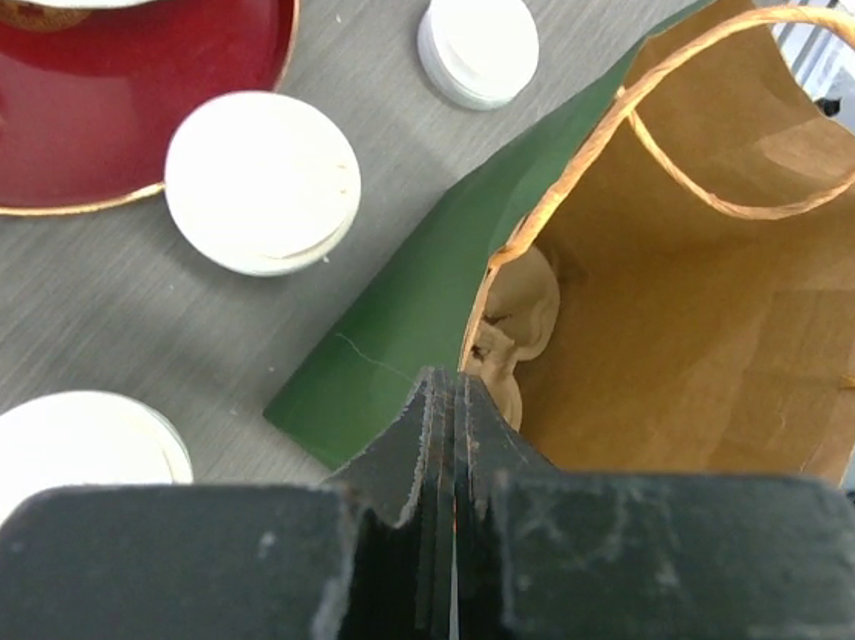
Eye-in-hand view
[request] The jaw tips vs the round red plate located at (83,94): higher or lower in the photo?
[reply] lower
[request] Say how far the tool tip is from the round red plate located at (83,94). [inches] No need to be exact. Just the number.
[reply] 13
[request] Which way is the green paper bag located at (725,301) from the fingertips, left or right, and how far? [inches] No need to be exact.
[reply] right: 5
